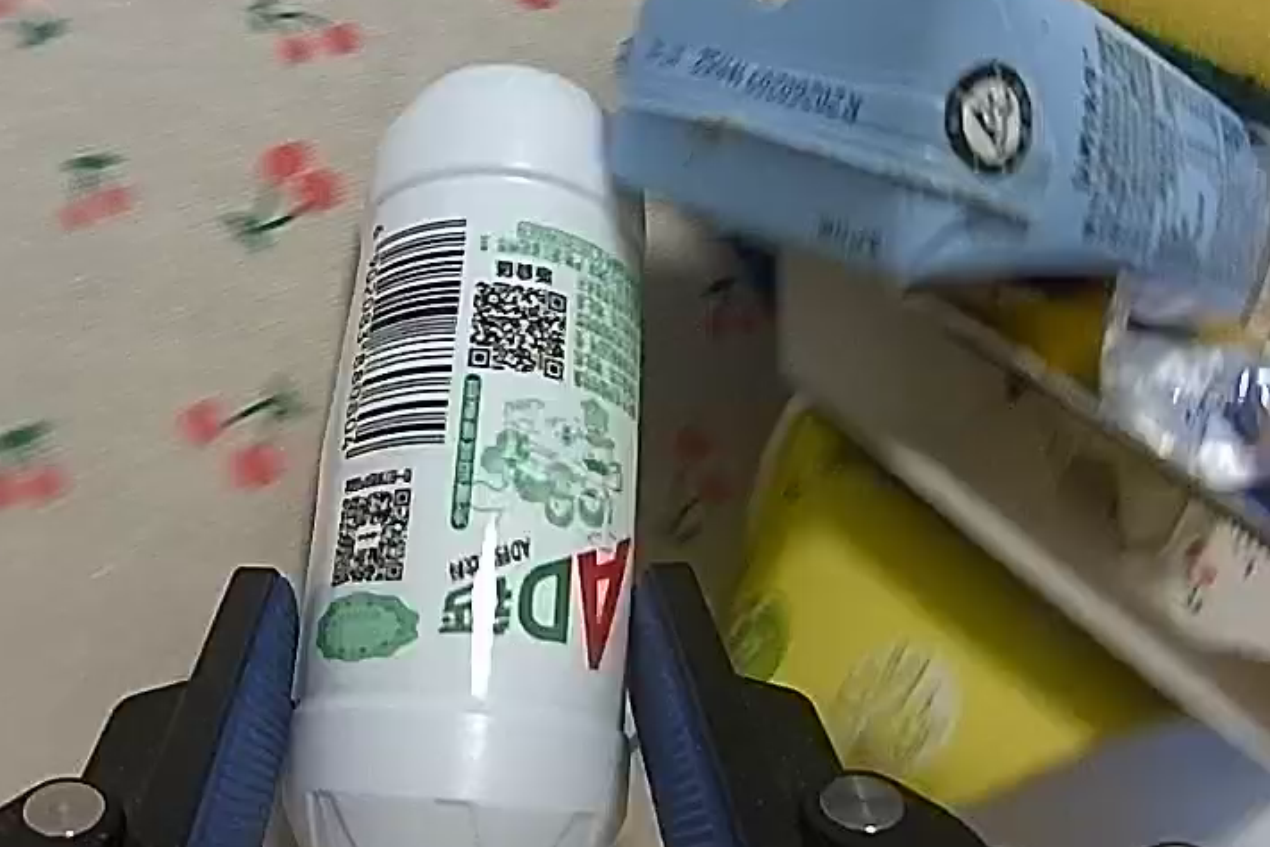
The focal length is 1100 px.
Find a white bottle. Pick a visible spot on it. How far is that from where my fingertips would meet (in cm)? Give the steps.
Where the fingertips would meet: pixel (470, 607), depth ≈ 13.1 cm
White bottle: pixel (458, 781), depth ≈ 10.3 cm
Forward = object depth − fingertip depth = 10.3 − 13.1 = -2.8 cm
Right of the fingertips ≈ -0.1 cm
Down from the fingertips ≈ 1.1 cm
Total distance = √(forward² + right² + down²) = √((-2.8)² + (-0.1)² + 1.1²) = 3.0 cm
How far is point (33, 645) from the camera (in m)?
0.126
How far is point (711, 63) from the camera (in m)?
0.120
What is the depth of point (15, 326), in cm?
13.8
